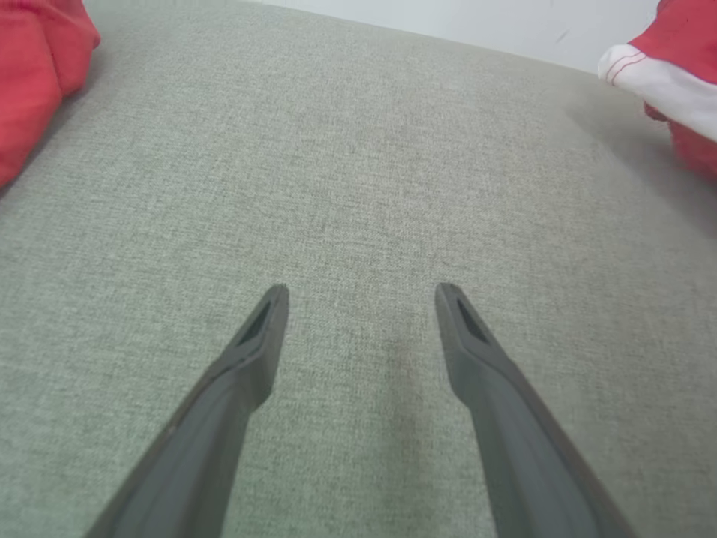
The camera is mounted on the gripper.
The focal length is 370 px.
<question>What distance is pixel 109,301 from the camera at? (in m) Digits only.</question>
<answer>0.131</answer>
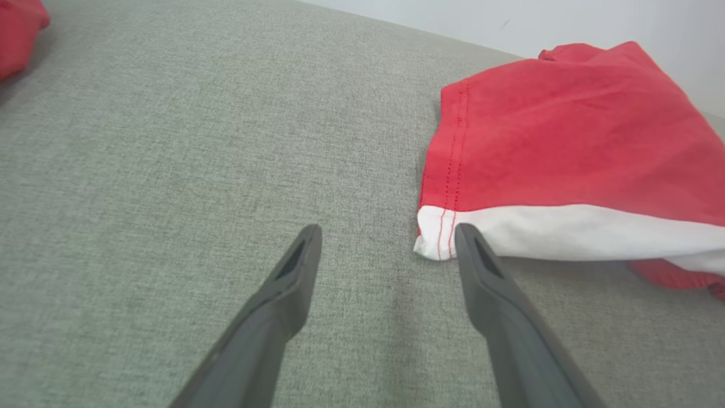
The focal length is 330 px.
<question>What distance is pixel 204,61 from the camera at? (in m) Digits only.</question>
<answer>0.228</answer>
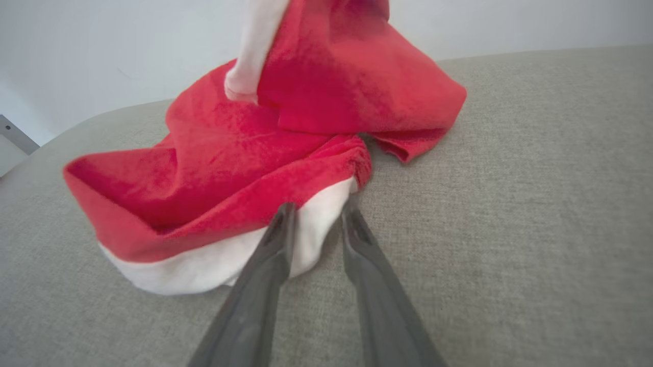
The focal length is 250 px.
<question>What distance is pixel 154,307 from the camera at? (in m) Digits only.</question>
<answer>0.113</answer>
